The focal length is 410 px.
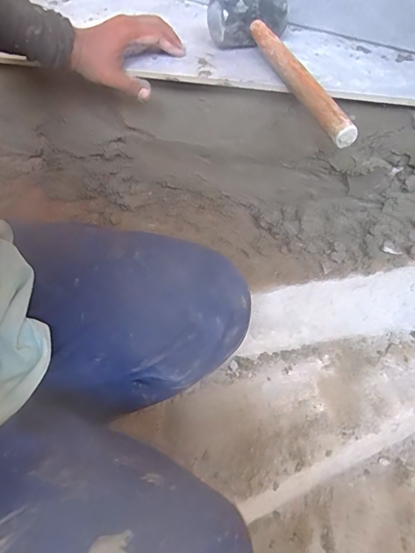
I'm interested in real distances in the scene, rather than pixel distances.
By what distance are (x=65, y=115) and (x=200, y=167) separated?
246 mm

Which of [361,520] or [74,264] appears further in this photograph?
[361,520]

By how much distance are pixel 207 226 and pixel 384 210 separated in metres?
0.258

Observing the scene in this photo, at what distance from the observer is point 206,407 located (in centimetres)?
65.5

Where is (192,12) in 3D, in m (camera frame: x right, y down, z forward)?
(-0.028, -0.478, 0.710)

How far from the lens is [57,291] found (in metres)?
0.402

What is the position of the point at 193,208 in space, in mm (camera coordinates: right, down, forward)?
(-23, -112, 660)

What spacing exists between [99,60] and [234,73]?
17.3 cm

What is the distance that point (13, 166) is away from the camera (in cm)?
75.1

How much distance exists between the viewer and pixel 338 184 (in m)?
0.577

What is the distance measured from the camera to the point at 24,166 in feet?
2.437

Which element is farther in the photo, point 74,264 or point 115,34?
point 115,34

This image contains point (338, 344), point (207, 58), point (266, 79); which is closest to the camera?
point (266, 79)

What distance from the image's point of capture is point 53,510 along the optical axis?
0.272 meters

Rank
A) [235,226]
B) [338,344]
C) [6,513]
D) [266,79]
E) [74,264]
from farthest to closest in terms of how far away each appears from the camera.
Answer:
[338,344] → [235,226] → [266,79] → [74,264] → [6,513]

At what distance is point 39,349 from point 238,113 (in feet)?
1.306

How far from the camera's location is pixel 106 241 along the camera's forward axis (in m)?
0.441

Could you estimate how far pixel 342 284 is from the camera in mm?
569

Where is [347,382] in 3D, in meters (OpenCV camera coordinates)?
(0.221, 0.167, 0.663)

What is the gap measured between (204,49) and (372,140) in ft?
0.881

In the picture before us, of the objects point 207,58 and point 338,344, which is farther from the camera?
point 338,344

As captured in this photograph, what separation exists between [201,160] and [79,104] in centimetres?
21.9

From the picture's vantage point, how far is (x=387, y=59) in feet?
1.727
